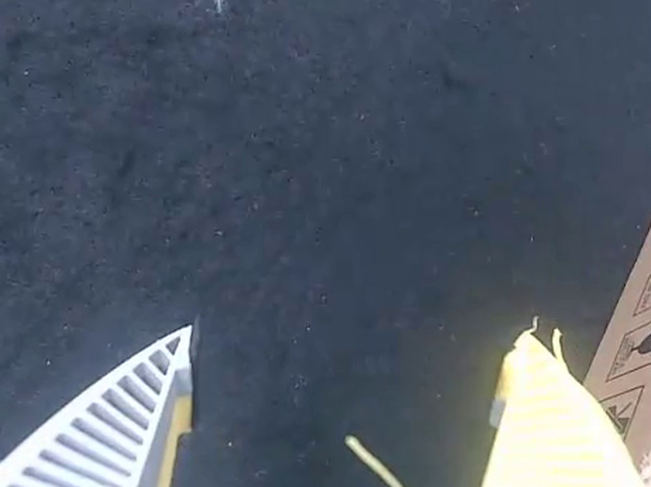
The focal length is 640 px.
Range to pixel 241,180 in centimeters? Number only.
=> 23.4
How far into the scene is pixel 647,44, counting from the camera in centimeters? Number only.
=> 34.1
Guess how far pixel 619,330 is from the lens. Measure in centimeters. Number only.
=> 25.5
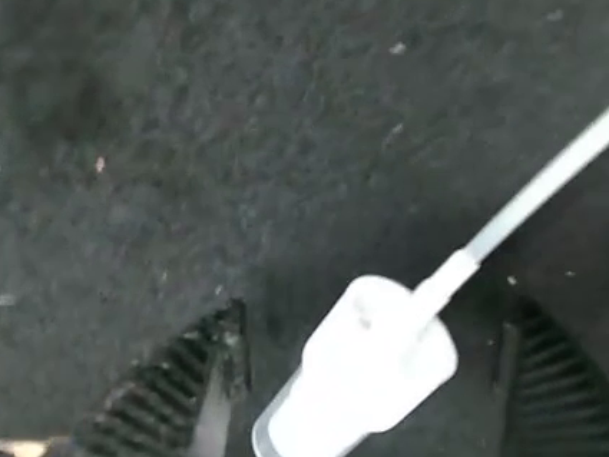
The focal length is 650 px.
Range to pixel 197,6 in centimeters? Number only.
=> 10.2
How far into the scene is pixel 22,72, counting from the camera in centimeters? Number only.
=> 10.9
Guess how far pixel 169,315 is from the lens. Measure in centimeters. Number only.
=> 12.9
